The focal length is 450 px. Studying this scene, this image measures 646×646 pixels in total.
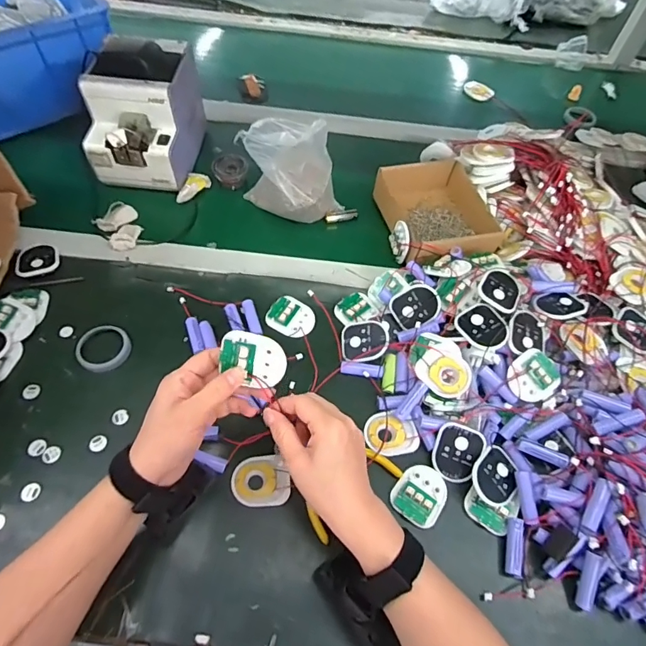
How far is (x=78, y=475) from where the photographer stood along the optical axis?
449 millimetres

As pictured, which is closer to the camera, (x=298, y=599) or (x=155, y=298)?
(x=298, y=599)

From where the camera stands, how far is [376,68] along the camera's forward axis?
0.92m

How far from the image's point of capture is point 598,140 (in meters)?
0.79

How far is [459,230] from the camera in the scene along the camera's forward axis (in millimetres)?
663

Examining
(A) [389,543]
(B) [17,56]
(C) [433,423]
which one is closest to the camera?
(A) [389,543]

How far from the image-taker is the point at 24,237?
22.68 inches

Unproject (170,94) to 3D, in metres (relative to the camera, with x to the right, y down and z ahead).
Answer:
(-0.203, -0.305, 0.595)

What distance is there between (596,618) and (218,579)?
0.34 m

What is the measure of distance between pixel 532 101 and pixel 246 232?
0.70 metres

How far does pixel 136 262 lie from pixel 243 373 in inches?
11.82

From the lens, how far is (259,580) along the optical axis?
1.339 feet

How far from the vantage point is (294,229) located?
0.67 m

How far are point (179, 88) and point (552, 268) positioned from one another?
22.58 inches

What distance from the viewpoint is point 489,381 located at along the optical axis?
1.626 feet

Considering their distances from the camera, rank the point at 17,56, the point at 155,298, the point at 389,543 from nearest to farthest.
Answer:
1. the point at 389,543
2. the point at 155,298
3. the point at 17,56

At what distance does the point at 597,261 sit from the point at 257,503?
0.53 meters

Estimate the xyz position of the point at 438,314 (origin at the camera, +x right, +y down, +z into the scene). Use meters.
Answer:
(0.138, -0.010, 0.534)

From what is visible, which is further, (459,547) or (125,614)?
(459,547)

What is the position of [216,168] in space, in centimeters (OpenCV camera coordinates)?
(-16.1, -23.2, 67.3)

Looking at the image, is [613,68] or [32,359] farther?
[613,68]

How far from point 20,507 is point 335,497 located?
0.31 meters

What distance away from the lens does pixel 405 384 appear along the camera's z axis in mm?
510
